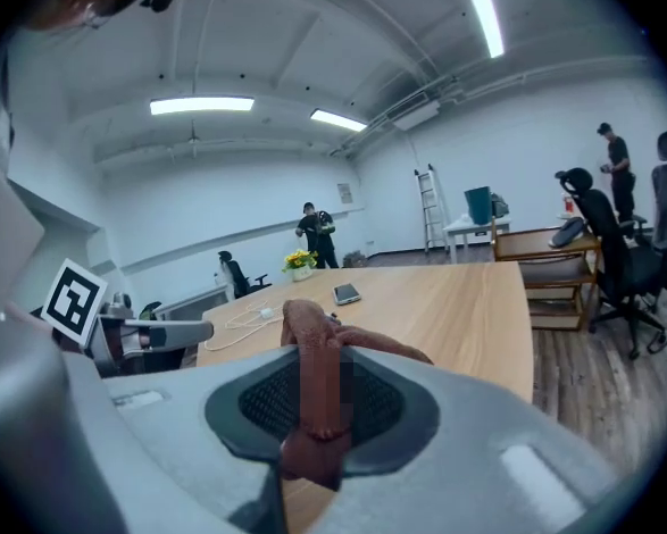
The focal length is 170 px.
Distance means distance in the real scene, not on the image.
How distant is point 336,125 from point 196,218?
338.9cm

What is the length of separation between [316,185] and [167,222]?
305.0 cm

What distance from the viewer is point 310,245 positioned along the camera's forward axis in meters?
2.957

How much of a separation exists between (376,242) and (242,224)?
138.14 inches

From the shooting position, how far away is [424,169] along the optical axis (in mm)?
3213

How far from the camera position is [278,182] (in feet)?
10.302

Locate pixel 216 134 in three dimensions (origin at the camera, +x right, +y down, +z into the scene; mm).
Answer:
(-1909, -2166, 2011)

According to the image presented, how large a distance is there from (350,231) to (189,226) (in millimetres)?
3541

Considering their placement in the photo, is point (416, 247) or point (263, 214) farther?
point (416, 247)

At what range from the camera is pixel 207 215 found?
2352mm

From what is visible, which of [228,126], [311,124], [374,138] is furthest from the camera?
[374,138]

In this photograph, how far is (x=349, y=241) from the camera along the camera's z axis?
436.3cm

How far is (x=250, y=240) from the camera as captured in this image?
9.315 ft

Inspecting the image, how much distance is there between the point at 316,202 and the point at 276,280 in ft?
6.314

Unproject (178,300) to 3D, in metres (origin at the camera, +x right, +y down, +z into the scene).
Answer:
(-1.763, 0.407, 1.540)

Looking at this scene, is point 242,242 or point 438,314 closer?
point 438,314

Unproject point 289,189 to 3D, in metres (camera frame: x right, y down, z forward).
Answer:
(-0.914, -1.616, 3.286)

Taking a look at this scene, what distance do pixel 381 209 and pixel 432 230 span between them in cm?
145.3

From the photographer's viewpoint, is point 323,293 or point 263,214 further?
point 263,214

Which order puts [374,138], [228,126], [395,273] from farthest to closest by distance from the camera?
1. [374,138]
2. [228,126]
3. [395,273]

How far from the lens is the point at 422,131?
2.909 meters

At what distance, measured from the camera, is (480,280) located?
1.266 feet

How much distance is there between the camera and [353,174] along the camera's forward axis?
177.16 inches
